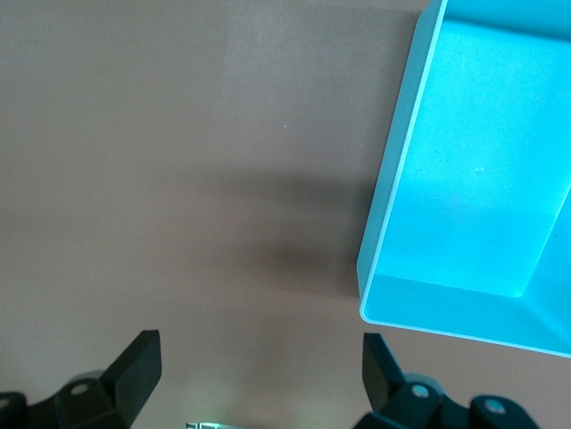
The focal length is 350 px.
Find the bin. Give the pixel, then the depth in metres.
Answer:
[464,179], 0.402 metres

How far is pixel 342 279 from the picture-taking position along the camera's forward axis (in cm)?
45.0

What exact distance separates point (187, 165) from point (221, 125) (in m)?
0.064

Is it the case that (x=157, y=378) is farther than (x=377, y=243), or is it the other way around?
(x=377, y=243)

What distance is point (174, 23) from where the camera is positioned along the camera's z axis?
1.203 ft

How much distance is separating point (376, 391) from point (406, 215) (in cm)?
32.0

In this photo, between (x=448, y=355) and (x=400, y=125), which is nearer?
(x=400, y=125)

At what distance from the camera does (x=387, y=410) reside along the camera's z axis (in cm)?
9.7

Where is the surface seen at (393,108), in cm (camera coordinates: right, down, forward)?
(11.7, -11.9, 38.3)

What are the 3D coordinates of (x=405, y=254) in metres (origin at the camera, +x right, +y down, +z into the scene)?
(0.149, 0.048, 0.435)

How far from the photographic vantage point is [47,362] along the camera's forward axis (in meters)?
0.515

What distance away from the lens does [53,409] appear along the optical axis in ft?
0.332

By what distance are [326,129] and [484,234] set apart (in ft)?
0.769

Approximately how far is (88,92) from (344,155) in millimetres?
303

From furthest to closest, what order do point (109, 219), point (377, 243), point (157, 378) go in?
1. point (109, 219)
2. point (377, 243)
3. point (157, 378)

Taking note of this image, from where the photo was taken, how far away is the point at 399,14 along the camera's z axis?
1.164ft

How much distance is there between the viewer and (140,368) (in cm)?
12.9

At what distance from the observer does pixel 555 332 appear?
0.379 meters
